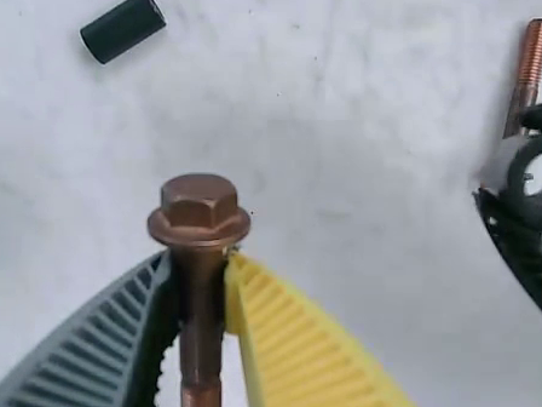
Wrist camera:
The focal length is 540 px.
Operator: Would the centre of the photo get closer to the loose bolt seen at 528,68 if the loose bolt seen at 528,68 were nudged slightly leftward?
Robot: Yes
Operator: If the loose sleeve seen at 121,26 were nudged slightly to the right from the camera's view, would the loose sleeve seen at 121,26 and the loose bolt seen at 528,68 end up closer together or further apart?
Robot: Closer together
